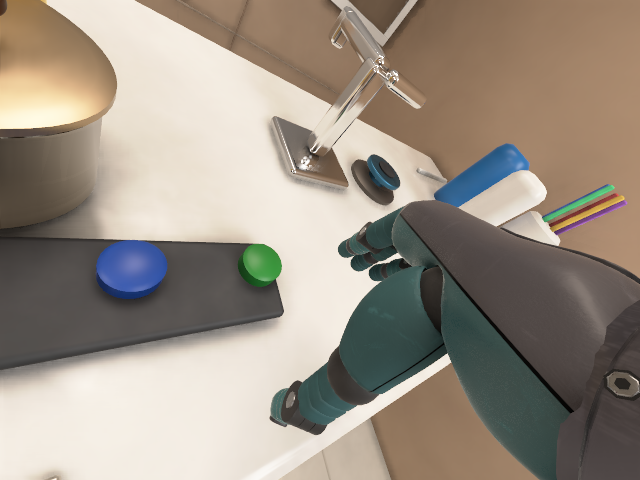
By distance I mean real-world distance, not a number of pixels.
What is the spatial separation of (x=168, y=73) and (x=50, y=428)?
1.306ft

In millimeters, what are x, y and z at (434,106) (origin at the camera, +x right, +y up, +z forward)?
(457, 533, 1027)

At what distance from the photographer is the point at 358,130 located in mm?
691

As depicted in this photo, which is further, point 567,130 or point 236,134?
point 567,130

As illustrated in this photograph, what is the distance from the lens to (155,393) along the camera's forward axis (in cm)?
17.6

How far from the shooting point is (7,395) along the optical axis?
5.49 inches

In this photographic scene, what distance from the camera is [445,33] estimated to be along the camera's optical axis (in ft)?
3.295

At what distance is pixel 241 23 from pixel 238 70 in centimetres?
73.8

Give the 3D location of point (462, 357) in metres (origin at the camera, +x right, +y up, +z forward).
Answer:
(0.034, -0.028, 0.061)

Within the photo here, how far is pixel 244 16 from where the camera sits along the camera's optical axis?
0.964 metres

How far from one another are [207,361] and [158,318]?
0.053 m

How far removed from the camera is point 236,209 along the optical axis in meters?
0.301

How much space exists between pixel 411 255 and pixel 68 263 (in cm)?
21.1

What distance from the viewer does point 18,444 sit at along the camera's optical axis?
13.4 cm

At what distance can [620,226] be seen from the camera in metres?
0.653

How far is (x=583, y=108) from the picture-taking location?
71.0 centimetres

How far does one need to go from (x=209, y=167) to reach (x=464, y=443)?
3.887ft

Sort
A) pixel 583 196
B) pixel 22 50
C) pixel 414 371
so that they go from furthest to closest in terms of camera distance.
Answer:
pixel 583 196 > pixel 22 50 > pixel 414 371

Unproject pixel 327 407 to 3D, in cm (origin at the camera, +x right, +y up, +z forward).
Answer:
(0.3, -6.6, 10.1)

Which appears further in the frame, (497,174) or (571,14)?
(571,14)

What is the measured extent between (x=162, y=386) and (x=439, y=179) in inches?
36.96

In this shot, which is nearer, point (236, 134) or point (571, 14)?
point (236, 134)

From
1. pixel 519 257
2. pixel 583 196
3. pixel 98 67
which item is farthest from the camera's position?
pixel 583 196
